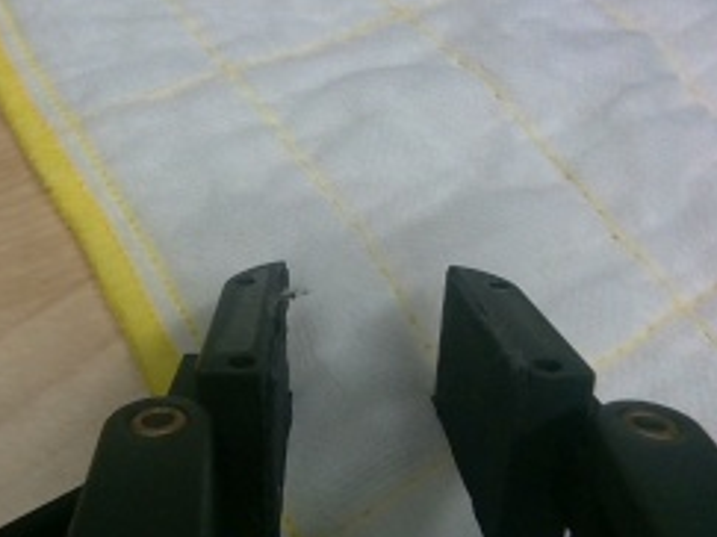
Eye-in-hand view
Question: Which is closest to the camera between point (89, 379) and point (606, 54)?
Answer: point (89, 379)

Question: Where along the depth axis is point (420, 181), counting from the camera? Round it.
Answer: ~14 centimeters

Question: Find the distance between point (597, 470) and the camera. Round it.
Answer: ~7 centimeters

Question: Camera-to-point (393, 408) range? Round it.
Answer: ~10 centimeters

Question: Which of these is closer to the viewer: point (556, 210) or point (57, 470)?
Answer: point (57, 470)

